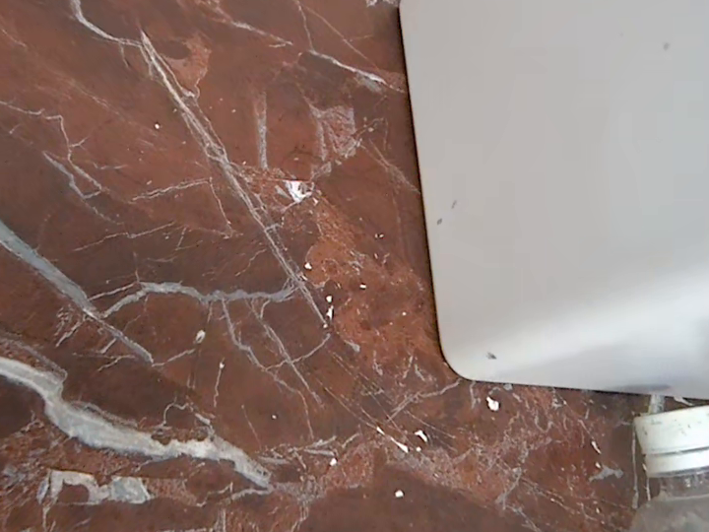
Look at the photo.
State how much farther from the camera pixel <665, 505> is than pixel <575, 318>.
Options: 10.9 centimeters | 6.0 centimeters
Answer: 6.0 centimeters
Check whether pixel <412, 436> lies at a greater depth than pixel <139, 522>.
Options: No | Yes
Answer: Yes
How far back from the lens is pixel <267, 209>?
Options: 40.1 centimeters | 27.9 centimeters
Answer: 27.9 centimeters
